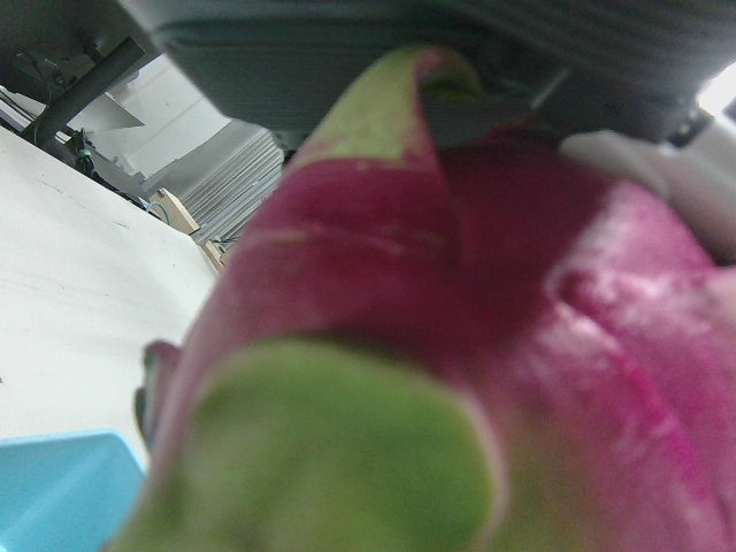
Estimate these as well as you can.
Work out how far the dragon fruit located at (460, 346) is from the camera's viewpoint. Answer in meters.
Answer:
0.067 meters from the camera.
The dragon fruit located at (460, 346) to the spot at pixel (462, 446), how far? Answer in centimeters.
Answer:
The distance is about 1.2 centimeters.
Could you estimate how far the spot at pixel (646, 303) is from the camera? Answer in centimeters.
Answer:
The depth is 7.3 centimeters.
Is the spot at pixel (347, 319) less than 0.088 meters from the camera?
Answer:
Yes
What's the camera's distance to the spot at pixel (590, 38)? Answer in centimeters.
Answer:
Looks like 6.6 centimeters.
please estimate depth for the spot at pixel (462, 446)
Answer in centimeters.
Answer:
6.3 centimeters from the camera.
